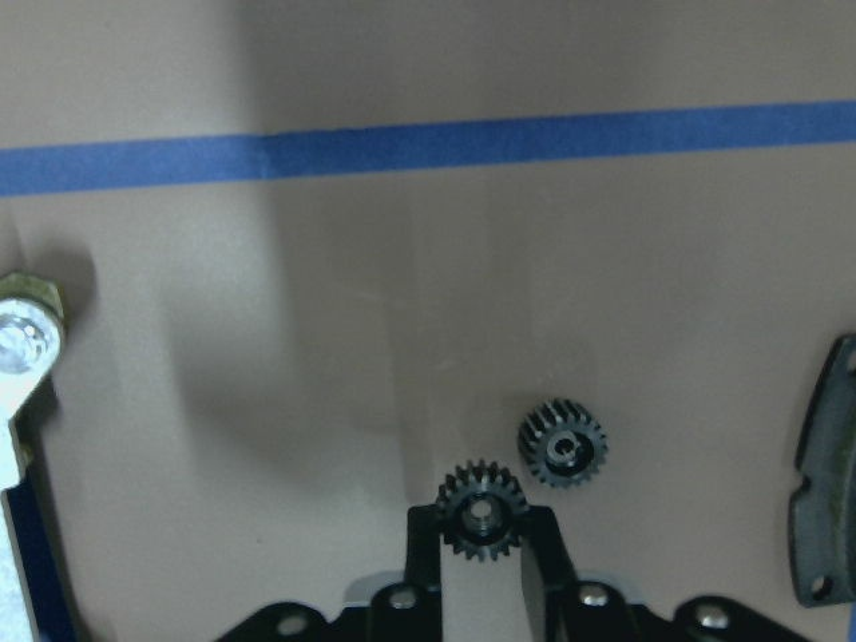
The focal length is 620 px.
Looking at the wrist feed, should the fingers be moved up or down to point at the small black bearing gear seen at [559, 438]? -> Up.
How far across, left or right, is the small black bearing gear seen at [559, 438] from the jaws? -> Right: 2.0 centimetres.
